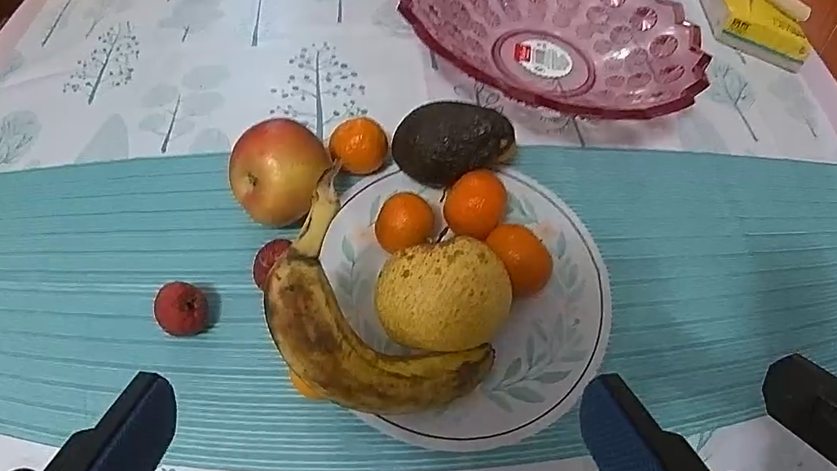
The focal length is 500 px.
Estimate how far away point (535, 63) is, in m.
0.416
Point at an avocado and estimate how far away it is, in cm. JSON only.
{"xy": [453, 141], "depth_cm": 30.6}
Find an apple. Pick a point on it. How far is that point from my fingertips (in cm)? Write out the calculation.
Where the fingertips would meet: at (371, 369), depth ≈ 13.1 cm
Apple: at (278, 182), depth ≈ 29.5 cm
Ahead = object depth - fingertip depth = 29.5 - 13.1 = 16.4 cm
Right of the fingertips ≈ -5.6 cm
Down from the fingertips ≈ -6.9 cm
Straight-line distance = sqrt(ahead^2 + right^2 + down^2) = sqrt(16.4^2 + (-5.6)^2 + (-6.9)^2) = 18.7 cm
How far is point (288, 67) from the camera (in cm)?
42.0
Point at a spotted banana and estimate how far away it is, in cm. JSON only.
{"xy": [343, 347], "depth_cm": 22.9}
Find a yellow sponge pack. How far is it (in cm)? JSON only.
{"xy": [755, 17], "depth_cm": 41.2}
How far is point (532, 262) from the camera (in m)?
0.281
